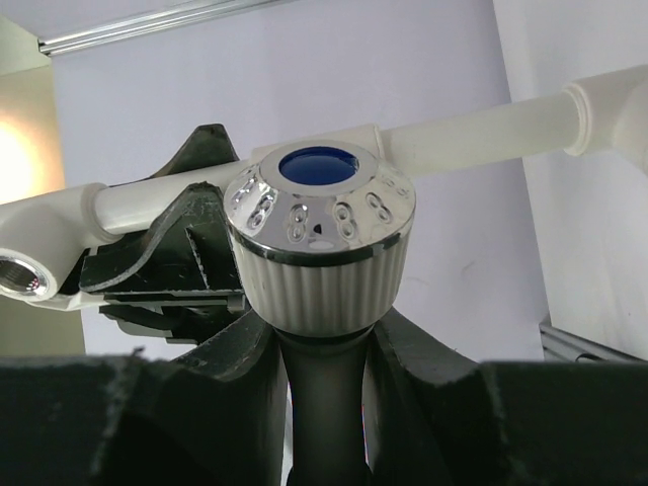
The distance separating the white fitting @ (48, 230) from the fingertips is 6 inches.
